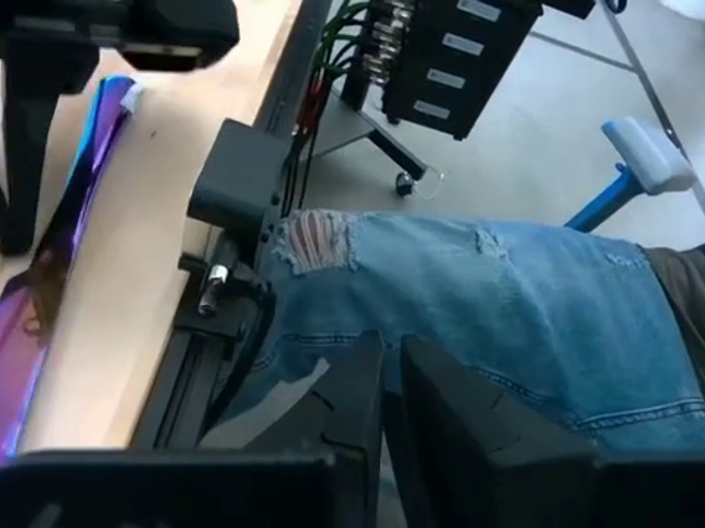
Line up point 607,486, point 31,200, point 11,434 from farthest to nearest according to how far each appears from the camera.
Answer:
point 31,200 > point 11,434 > point 607,486

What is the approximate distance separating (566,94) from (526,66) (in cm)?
22.5

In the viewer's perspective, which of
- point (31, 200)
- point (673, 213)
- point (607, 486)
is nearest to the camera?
point (607, 486)

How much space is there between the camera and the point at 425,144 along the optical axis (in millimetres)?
1628

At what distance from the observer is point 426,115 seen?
0.607 m

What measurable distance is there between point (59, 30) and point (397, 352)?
0.360 metres

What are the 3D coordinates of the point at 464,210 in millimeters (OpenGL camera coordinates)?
(347, 165, -1475)

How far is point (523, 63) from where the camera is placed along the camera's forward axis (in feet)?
7.260

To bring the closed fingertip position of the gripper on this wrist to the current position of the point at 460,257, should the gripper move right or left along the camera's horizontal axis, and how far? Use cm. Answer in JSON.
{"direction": "right", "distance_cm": 9.3}

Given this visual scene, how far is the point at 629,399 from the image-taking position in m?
0.411

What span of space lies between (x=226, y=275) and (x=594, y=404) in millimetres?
388

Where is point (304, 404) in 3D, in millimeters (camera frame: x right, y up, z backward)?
(-7, -21, -71)

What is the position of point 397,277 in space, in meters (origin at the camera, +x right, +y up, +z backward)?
(0.042, -0.013, -0.445)

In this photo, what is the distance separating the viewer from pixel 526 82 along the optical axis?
6.892ft

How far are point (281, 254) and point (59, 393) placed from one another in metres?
0.312

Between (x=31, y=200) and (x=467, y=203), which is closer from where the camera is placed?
(x=31, y=200)

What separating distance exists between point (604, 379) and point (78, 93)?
0.442 meters

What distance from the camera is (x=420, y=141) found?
1.627 metres

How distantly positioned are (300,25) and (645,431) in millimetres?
424

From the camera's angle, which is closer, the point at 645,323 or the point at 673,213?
the point at 645,323

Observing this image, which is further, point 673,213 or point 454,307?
point 673,213

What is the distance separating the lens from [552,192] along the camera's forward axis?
165.5 centimetres

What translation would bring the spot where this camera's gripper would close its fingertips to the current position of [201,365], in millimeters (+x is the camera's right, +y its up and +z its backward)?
(-65, -17, -64)

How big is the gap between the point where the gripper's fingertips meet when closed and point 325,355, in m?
0.372

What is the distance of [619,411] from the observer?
1.349 feet

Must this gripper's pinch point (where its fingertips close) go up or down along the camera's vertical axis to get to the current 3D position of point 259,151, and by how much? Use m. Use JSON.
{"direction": "up", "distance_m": 0.060}

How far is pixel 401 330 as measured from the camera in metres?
0.448
